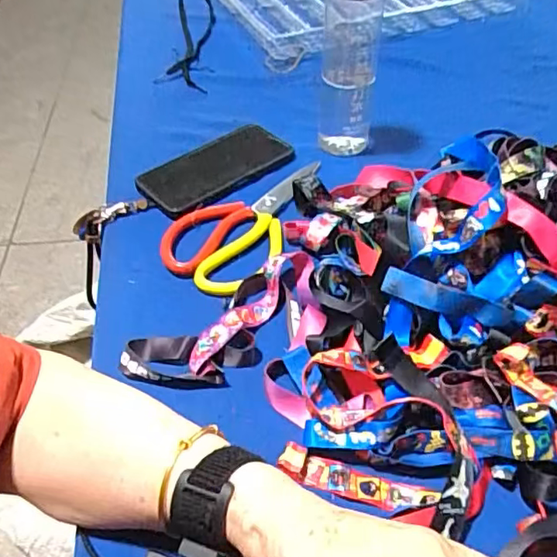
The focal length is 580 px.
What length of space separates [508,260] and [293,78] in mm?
440

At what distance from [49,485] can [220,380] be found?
14.5 cm

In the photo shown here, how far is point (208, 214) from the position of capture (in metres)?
0.573

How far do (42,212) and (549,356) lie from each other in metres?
1.620

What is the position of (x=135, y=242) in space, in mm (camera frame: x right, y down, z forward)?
(-139, -34, 558)

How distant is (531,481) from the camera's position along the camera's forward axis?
36.6cm

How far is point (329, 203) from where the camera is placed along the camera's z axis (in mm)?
557

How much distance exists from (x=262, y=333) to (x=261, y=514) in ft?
0.695

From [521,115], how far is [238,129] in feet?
1.188

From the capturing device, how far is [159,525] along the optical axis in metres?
0.329

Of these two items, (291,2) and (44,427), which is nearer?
(44,427)

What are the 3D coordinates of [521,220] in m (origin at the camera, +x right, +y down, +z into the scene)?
(0.182, -0.043, 0.440)

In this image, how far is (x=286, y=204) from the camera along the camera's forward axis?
58.7 cm

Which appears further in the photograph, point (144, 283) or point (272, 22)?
point (272, 22)

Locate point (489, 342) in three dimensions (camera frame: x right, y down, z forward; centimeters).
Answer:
(16.2, 5.0, 44.5)

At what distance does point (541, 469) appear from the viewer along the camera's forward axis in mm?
366

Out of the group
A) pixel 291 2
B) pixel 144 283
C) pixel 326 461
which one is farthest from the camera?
pixel 291 2

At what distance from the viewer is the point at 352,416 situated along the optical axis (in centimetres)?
39.5

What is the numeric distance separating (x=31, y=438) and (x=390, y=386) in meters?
0.251

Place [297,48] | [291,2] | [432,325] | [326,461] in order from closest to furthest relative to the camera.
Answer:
[326,461]
[432,325]
[297,48]
[291,2]

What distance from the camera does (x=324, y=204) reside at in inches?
21.97

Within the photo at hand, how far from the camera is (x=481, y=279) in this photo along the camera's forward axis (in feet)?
1.486

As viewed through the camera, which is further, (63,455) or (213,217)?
(213,217)
